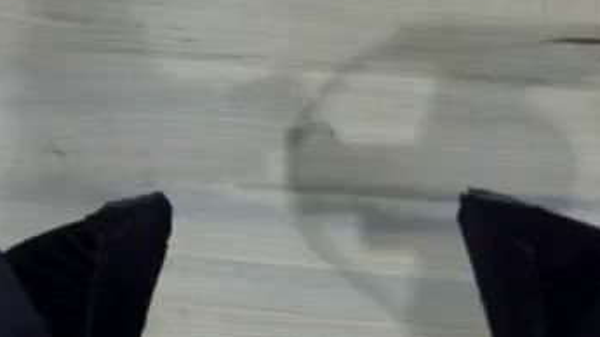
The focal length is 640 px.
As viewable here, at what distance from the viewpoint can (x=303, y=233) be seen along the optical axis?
47.2 cm

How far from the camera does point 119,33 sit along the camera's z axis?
459 millimetres

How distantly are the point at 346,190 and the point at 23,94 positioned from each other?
0.813 feet

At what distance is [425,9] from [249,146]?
0.16m

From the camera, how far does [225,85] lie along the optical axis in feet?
1.51

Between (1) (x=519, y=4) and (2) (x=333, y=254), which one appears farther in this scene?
(2) (x=333, y=254)

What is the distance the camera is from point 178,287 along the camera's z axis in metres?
0.48

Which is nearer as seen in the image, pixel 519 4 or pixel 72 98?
pixel 519 4

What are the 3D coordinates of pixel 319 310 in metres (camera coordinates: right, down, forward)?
(0.014, 0.107, 0.480)

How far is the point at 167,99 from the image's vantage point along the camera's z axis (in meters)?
0.46

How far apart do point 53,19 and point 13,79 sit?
0.05 meters

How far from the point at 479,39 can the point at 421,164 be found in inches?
3.80

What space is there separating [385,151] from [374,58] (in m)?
0.07

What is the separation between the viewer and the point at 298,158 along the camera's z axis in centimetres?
46.4

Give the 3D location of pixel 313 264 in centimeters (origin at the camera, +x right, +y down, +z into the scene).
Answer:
(1.0, 7.2, 47.5)

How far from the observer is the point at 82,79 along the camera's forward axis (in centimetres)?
46.6

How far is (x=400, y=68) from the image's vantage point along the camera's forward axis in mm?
449

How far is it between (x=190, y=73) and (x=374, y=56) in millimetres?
133

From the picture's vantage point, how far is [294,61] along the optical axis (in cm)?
45.3

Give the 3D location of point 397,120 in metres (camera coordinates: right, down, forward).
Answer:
(0.070, -0.034, 0.455)
